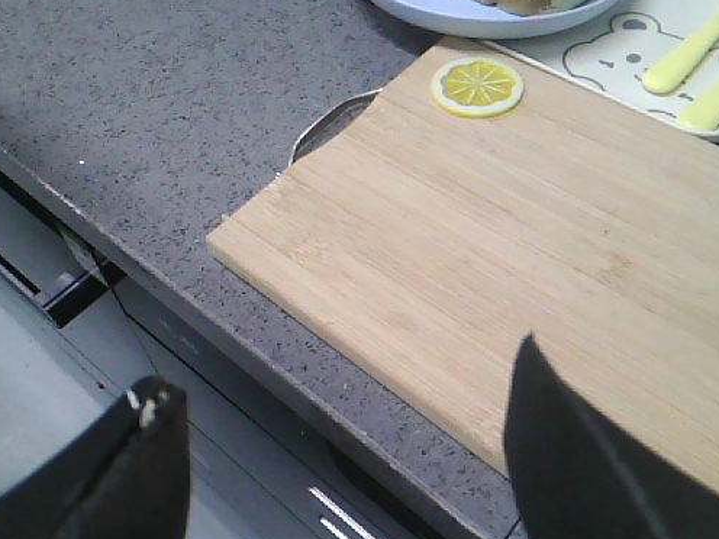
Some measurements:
**Question:** What's the distance to the spot at x=296, y=63 from the camera position? Answer in mm. Tell me briefly.
**Answer:** The depth of the spot at x=296, y=63 is 513 mm.

**Question:** What's the distance to the spot at x=445, y=507 from the camera position? Answer in mm. Tell me briefly.
**Answer:** The depth of the spot at x=445, y=507 is 326 mm.

**Question:** What's the distance to the spot at x=5, y=425 from the camera position? Answer in mm. Tell me briefly.
**Answer:** The depth of the spot at x=5, y=425 is 1292 mm.

**Question:** What's the distance to the spot at x=239, y=344 from the camera position? Answer in mm. Tell me briefly.
**Answer:** The depth of the spot at x=239, y=344 is 379 mm.

**Question:** What's the distance to the spot at x=170, y=242 from the camera position? Answer in mm. Tell me briefly.
**Answer:** The depth of the spot at x=170, y=242 is 419 mm.

**Question:** What's the distance to the spot at x=248, y=26 from the camera position? Answer in mm. Tell me briefly.
**Answer:** The depth of the spot at x=248, y=26 is 542 mm.

**Question:** Work out how far the spot at x=163, y=19 is from the camera's viewpoint. Answer in mm. Tell me briefly.
**Answer:** The camera is separated from the spot at x=163, y=19 by 551 mm.

